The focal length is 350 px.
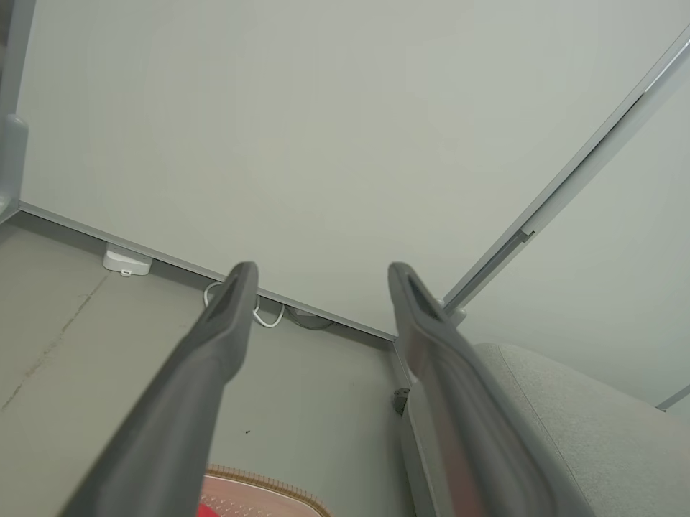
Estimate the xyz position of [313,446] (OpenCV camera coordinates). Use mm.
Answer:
(-58, 356, 666)

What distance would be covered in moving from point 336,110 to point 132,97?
0.344 meters

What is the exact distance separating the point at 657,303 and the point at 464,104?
2.827 ft

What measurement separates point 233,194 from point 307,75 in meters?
0.260

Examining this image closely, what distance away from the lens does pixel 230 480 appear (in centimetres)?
40.7

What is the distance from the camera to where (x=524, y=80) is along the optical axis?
0.617 m

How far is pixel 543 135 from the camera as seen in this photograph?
2.230ft

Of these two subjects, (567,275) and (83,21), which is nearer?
(83,21)

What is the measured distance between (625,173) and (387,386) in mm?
728

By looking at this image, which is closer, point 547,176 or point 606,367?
point 547,176

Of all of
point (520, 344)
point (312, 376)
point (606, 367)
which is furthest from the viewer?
point (606, 367)

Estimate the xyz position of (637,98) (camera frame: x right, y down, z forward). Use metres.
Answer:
(0.565, -0.309, 0.656)

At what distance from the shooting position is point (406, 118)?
0.630 m

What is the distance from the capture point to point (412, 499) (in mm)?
691

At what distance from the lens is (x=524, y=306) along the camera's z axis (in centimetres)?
94.8

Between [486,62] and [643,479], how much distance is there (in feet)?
2.203

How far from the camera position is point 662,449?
57.0cm

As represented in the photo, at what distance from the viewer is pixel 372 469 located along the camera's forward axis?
2.283ft

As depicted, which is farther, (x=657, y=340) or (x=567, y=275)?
(x=657, y=340)

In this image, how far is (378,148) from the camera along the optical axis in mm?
657

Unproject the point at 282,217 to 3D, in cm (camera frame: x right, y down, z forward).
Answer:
(-12.6, -8.5, 71.4)

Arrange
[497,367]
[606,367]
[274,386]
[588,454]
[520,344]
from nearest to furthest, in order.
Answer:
[588,454], [497,367], [274,386], [520,344], [606,367]

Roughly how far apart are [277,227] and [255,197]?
8.0 cm
